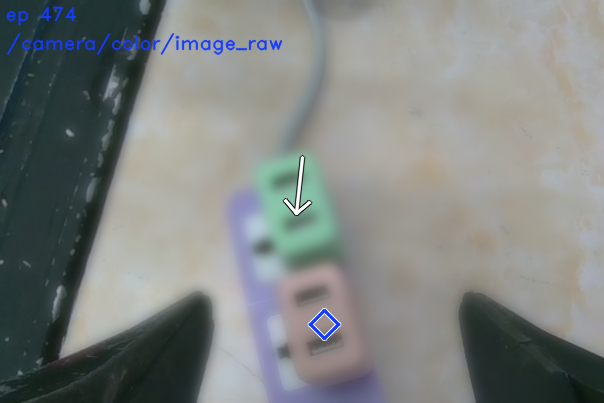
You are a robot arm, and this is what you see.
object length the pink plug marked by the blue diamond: 4 cm
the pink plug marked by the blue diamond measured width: 3 cm
